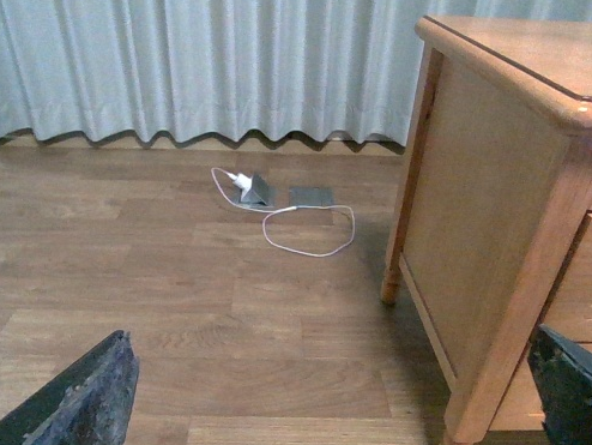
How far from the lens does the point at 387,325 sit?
2.989 ft

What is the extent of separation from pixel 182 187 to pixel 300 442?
0.868 metres

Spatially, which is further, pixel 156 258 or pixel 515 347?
pixel 156 258

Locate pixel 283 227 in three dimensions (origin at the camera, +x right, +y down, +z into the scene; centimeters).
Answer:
(-3.2, 1.3, 120.9)

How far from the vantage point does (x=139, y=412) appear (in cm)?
70.6

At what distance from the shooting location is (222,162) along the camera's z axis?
1.528 m

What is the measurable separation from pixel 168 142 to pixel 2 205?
0.583 m

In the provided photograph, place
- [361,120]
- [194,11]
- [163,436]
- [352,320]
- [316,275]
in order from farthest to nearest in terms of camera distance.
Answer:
[361,120], [194,11], [316,275], [352,320], [163,436]

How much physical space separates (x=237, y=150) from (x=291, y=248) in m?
0.613

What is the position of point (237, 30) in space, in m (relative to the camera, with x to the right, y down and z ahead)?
(-0.173, -0.565, 1.443)

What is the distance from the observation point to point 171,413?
707 mm

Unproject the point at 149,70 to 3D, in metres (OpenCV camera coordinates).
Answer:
(-0.454, -0.469, 1.490)

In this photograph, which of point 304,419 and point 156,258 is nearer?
point 304,419

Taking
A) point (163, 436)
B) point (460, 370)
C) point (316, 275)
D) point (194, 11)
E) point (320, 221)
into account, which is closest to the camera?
point (460, 370)

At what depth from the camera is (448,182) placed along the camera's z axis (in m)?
0.640

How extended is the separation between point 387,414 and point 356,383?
0.075 meters

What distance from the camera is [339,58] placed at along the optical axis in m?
1.532

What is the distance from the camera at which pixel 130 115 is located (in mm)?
1568

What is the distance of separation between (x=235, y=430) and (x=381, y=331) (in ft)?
1.116

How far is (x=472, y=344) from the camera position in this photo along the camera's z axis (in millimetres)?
538

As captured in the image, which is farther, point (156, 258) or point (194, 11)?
point (194, 11)

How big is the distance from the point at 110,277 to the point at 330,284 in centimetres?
46.3

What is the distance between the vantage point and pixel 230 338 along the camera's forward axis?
85.6 cm
